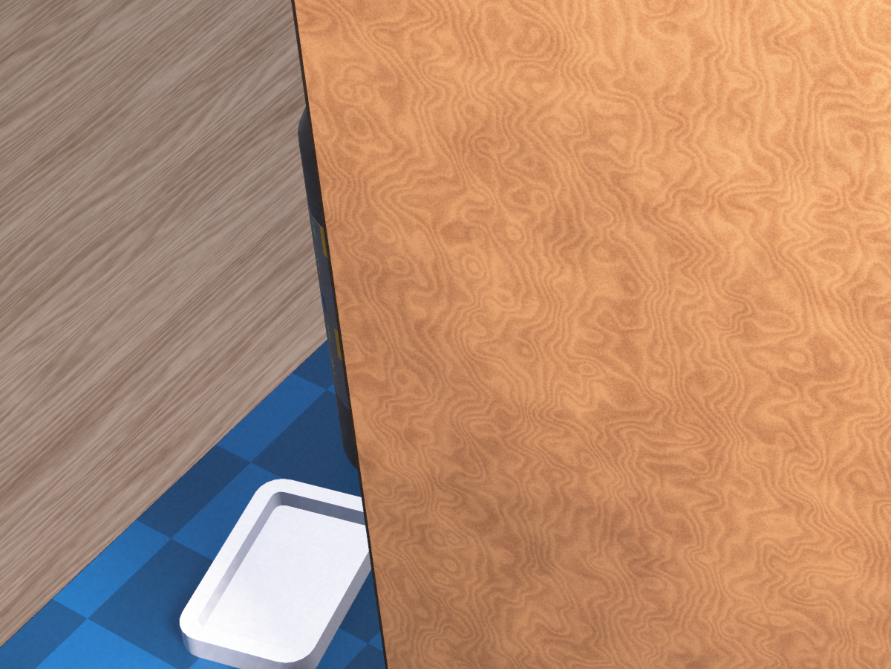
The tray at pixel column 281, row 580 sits 126.8 cm from the camera.
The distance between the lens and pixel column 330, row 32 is 86.1 cm.
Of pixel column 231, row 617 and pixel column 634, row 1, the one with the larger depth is pixel column 231, row 617.
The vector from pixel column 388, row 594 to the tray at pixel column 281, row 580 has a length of 23.3 cm.
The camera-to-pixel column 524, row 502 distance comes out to 97.1 cm.
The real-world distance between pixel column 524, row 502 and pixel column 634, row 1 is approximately 23.0 cm.
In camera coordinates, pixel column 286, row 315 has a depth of 236.6 cm.
